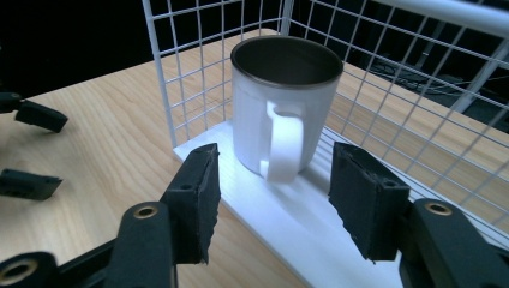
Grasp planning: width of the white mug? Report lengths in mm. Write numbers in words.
seventy-five millimetres
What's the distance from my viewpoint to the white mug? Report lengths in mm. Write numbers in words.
one hundred seventy-three millimetres
